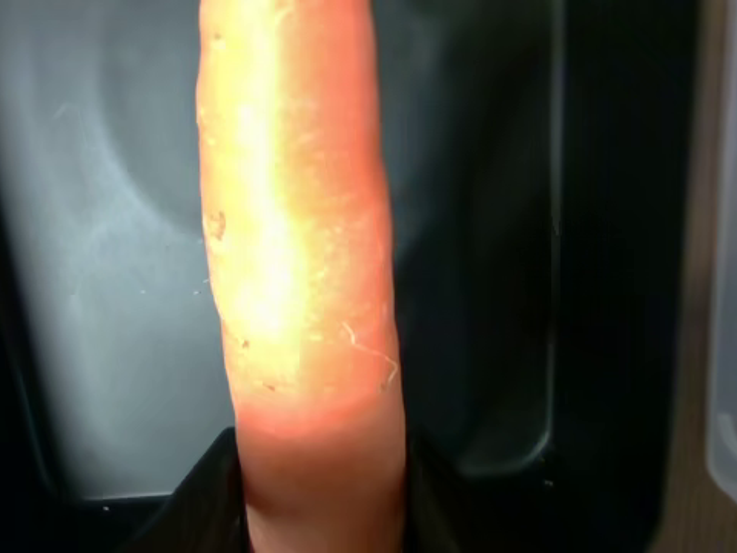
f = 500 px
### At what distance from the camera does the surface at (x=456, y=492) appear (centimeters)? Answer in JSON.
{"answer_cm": 6.8}

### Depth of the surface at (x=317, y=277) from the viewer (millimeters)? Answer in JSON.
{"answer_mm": 68}

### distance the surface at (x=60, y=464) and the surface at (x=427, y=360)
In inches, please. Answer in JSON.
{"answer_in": 4.7}

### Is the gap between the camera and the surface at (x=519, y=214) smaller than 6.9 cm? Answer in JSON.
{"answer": false}

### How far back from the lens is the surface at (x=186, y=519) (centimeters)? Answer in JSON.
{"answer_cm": 5.9}

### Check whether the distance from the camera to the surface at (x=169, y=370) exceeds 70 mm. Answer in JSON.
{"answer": true}

